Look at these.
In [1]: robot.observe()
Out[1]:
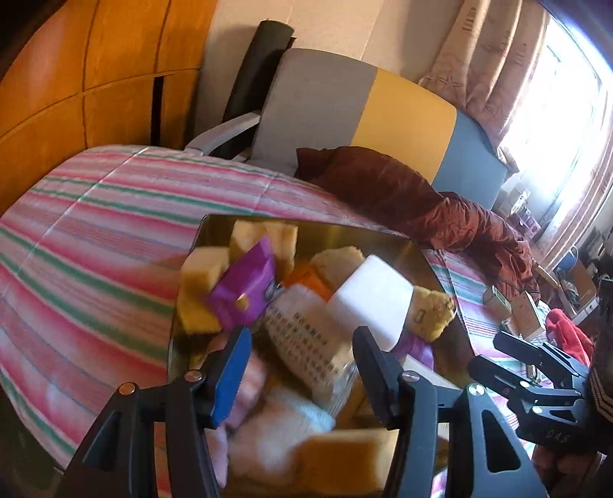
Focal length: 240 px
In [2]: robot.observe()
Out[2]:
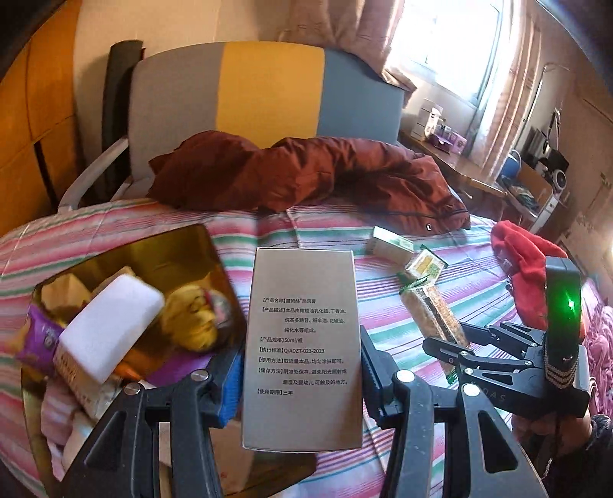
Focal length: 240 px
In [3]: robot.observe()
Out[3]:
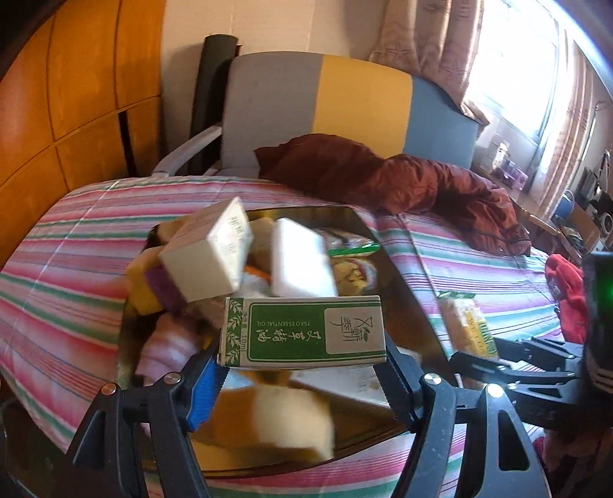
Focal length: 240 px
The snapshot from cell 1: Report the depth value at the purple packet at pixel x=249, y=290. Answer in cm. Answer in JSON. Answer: {"estimate_cm": 15.6}
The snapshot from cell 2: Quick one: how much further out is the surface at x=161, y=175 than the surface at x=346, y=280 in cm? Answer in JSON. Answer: {"estimate_cm": 23.2}
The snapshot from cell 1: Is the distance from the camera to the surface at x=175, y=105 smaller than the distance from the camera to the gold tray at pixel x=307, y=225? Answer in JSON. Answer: {"estimate": false}
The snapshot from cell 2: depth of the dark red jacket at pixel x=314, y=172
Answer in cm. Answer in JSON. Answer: {"estimate_cm": 35.0}
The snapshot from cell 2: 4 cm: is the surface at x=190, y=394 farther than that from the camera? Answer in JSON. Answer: {"estimate": true}
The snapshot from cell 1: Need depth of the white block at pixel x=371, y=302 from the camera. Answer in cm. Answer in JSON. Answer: {"estimate_cm": 16.7}
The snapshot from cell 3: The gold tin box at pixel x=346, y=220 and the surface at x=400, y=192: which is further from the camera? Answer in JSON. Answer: {"estimate": "surface at x=400, y=192"}
